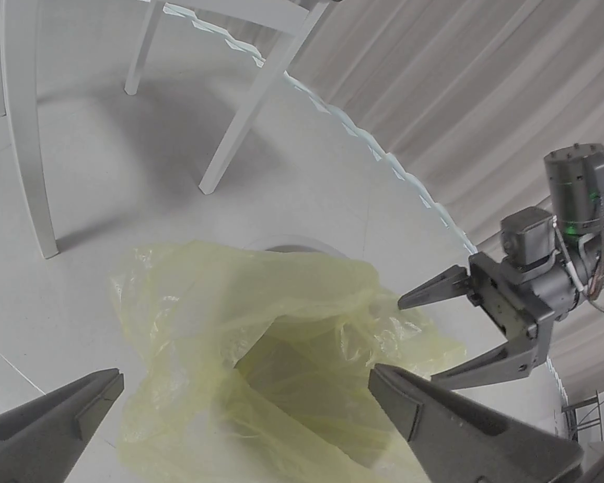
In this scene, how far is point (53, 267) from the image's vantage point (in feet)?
0.929

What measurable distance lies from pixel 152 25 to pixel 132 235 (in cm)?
48.7

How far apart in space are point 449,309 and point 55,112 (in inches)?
53.48

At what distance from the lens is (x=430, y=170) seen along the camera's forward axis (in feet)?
4.629

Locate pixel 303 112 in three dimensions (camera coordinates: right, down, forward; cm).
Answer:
(2.5, -56.3, 111.9)

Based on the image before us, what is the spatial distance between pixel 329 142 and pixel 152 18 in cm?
79.0

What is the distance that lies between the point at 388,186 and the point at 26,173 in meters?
1.253

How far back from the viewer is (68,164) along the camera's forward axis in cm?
36.4

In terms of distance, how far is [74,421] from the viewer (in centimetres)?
4.9

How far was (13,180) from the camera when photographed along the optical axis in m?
0.282

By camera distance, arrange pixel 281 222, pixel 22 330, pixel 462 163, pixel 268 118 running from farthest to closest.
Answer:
pixel 462 163 > pixel 268 118 > pixel 281 222 > pixel 22 330

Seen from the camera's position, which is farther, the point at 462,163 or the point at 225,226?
the point at 462,163

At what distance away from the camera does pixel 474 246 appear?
1582mm

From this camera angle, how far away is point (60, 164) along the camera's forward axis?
1.163 feet

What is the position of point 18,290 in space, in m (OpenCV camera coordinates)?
(-0.379, 0.071, 0.234)

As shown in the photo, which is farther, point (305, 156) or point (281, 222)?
point (305, 156)

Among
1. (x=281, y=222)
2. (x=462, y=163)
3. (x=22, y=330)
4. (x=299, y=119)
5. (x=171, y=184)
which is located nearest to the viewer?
(x=22, y=330)

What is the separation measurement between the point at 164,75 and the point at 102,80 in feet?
0.700

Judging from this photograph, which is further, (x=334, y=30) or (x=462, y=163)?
(x=462, y=163)

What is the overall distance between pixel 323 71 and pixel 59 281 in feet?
4.512

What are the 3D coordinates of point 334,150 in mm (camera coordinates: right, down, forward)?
(136, -359, 1058)

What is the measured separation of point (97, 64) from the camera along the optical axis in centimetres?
53.4

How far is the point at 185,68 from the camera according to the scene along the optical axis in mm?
776
